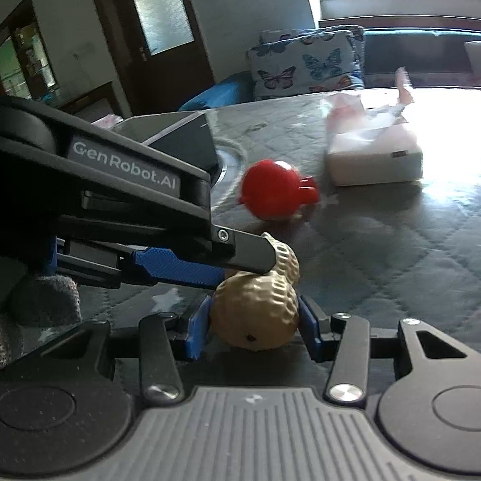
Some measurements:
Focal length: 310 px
How wide should I open the fingers to get around the round red toy? I need it in metres. Format: JSON
Answer:
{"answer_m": 0.051}
What distance is the round red toy from the camera at? I need it in metres. Format: JSON
Answer:
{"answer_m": 0.223}
Find which of the grey container and the soft tissue pack lies farther from the camera. Format: JSON
Answer:
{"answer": "grey container"}
